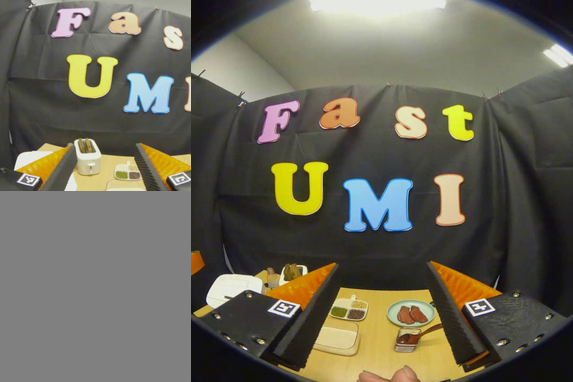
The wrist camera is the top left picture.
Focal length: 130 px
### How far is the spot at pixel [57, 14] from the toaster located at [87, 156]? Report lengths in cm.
132.7 centimetres

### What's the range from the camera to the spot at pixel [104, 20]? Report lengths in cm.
91.3 centimetres

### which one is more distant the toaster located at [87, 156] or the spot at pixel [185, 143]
the spot at pixel [185, 143]

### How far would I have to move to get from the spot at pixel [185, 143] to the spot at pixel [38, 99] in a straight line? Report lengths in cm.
136.5 centimetres

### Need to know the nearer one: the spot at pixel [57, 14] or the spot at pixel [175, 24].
the spot at pixel [175, 24]

